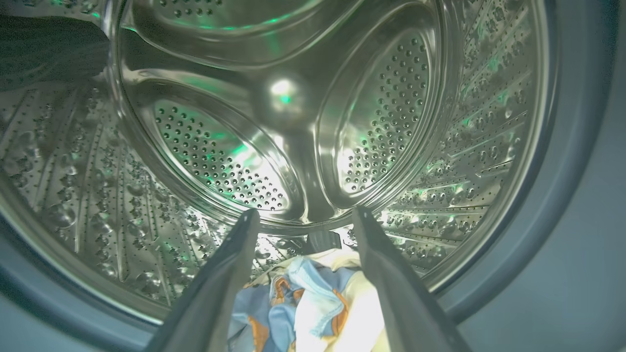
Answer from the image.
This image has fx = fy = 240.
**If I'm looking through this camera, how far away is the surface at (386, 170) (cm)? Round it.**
The surface at (386, 170) sits about 40 cm away.

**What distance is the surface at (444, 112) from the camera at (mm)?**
Looks like 339 mm.

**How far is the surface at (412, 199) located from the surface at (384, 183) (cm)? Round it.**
My estimate is 6 cm.

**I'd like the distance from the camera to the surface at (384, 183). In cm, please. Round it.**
Looks like 41 cm.

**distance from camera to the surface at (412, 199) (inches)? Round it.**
Roughly 14 in.

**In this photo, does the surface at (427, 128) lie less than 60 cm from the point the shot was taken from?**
Yes

